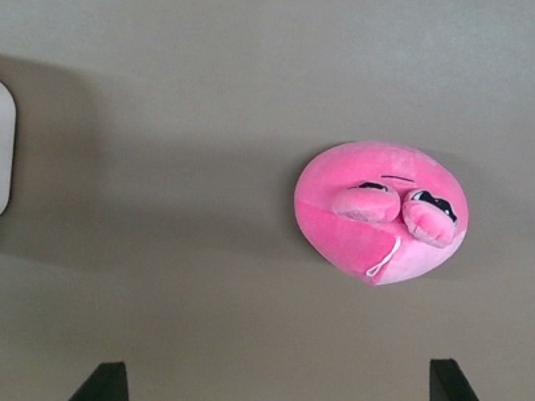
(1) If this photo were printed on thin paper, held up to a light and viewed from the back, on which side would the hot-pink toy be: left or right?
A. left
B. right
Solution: A
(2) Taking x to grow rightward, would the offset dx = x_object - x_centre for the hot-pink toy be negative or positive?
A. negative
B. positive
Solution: B
